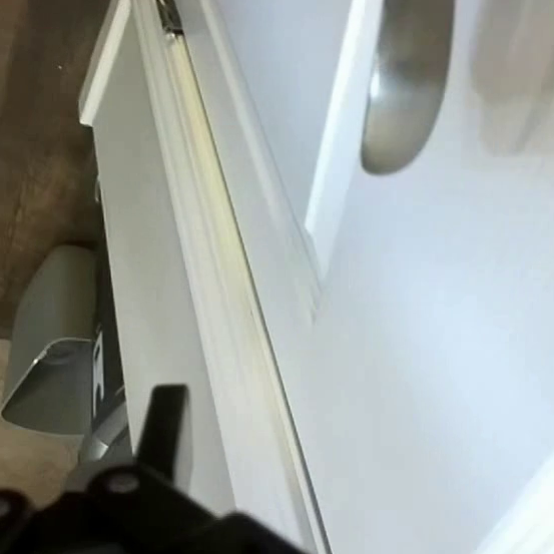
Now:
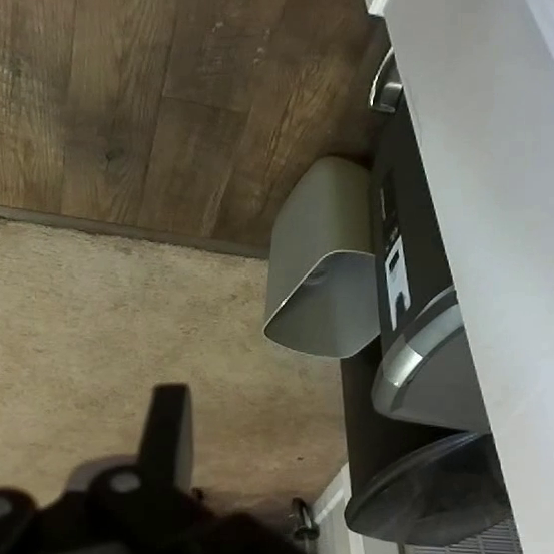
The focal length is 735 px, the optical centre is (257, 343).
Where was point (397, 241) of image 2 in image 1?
[99, 336]
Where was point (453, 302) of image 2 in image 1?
[123, 400]
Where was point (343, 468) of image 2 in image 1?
hidden
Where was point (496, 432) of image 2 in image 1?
hidden
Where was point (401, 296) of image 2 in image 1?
[99, 387]
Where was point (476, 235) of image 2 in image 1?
[137, 342]
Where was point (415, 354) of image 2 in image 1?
[101, 443]
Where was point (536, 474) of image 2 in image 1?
out of view
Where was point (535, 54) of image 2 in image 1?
[168, 192]
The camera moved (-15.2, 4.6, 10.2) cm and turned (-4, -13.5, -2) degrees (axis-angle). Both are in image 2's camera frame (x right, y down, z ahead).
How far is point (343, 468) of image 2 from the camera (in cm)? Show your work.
In image 1: hidden, so can't triangulate
Estimated depth ≈ 235.6 cm
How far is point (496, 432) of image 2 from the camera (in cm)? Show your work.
In image 1: hidden, so can't triangulate
Estimated depth ≈ 64.9 cm
